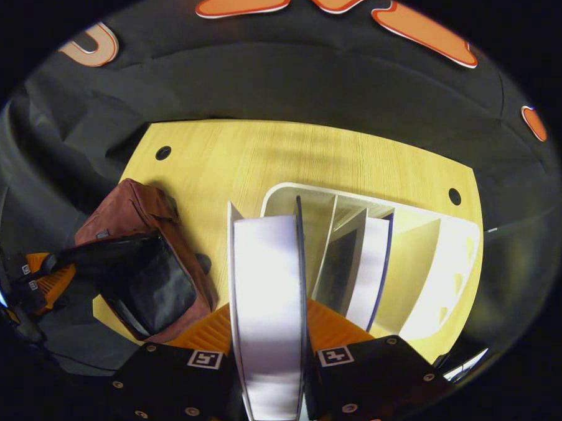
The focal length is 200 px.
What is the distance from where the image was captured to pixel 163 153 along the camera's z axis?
1.629ft

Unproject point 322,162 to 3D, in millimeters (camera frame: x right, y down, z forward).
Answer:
(97, -125, 447)

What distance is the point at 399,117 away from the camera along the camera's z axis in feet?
1.034

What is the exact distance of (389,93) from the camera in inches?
9.85

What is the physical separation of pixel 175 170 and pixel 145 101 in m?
0.245

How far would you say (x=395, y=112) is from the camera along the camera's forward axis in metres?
0.306

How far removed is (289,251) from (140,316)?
0.465 meters

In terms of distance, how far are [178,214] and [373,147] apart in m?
0.517

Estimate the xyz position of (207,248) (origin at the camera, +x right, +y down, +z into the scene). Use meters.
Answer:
(-0.157, 0.092, 0.405)

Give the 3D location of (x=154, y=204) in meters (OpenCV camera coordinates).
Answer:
(-0.246, -0.015, 0.339)

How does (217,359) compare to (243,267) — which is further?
(243,267)

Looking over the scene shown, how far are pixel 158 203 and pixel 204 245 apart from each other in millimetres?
143

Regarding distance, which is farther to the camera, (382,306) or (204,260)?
(204,260)

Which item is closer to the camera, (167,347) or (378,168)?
(167,347)

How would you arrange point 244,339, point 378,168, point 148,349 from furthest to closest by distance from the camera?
1. point 378,168
2. point 244,339
3. point 148,349

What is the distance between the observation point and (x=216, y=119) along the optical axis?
51.2 cm

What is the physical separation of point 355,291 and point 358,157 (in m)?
0.388

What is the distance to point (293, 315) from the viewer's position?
0.320 feet

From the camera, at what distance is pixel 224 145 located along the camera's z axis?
1.583 feet

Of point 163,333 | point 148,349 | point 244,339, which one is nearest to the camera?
point 148,349

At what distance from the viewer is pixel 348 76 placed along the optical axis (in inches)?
9.43

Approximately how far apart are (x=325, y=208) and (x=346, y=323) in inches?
8.14

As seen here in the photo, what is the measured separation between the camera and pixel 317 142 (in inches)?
18.30
